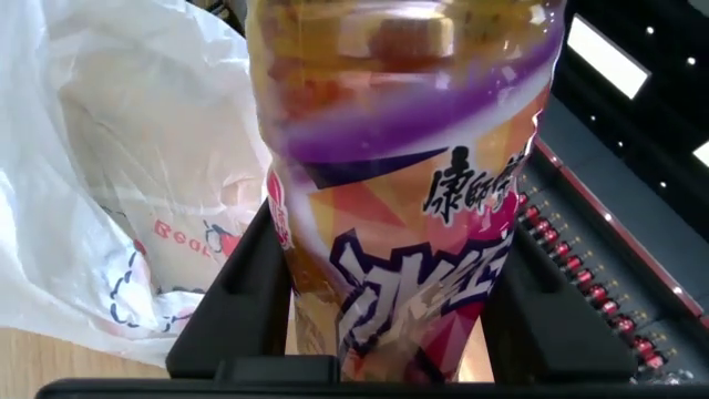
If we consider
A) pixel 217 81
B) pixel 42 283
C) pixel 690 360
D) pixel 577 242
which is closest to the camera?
pixel 42 283

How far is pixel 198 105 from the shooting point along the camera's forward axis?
0.36 meters

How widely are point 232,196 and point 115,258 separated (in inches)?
8.33

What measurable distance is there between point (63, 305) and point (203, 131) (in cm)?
24.8

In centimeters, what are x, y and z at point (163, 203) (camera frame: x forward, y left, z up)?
(31.3, 16.5, -0.3)

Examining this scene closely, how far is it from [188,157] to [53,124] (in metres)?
0.17

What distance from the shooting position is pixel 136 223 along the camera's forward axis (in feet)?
0.90

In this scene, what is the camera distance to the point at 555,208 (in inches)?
83.01

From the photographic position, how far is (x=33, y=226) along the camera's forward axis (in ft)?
0.57

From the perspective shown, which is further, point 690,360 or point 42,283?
point 690,360

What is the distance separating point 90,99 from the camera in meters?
0.30

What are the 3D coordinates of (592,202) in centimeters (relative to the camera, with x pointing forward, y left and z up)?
(200.1, -132.1, -1.5)

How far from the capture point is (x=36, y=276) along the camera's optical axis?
0.16 m

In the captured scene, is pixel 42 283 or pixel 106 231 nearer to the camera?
pixel 42 283

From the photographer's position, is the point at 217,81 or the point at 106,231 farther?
the point at 217,81

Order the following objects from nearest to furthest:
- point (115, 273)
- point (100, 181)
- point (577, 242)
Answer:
point (115, 273) < point (100, 181) < point (577, 242)

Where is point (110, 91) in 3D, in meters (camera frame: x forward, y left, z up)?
(0.308, 0.209, 0.093)

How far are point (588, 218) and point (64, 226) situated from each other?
2.38 metres

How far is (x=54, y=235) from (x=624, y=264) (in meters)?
2.35

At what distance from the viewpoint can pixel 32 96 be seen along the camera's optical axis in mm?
196

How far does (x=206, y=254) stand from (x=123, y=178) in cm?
9.0

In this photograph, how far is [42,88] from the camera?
0.21 metres

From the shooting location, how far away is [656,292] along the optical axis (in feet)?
5.87
